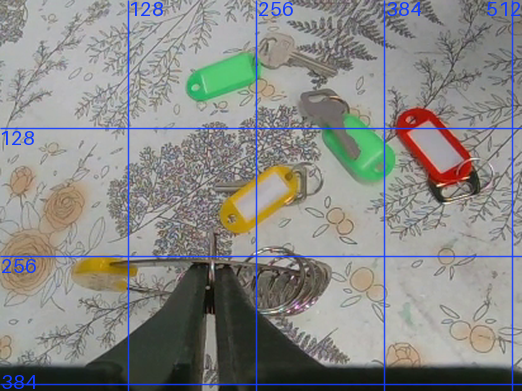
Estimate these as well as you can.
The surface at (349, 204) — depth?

26.9 centimetres.

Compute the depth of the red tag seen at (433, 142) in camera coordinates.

27.0 centimetres.

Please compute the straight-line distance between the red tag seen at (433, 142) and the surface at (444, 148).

0.7 centimetres.

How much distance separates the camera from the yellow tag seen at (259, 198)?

27.3 centimetres.

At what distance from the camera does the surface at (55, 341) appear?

26.7 centimetres.

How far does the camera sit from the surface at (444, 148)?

26.7 centimetres.

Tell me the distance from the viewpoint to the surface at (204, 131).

29.9 centimetres.

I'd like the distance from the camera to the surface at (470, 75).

28.5 centimetres.

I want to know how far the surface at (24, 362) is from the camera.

26.5 centimetres.

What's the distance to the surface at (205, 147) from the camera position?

29.5 centimetres.

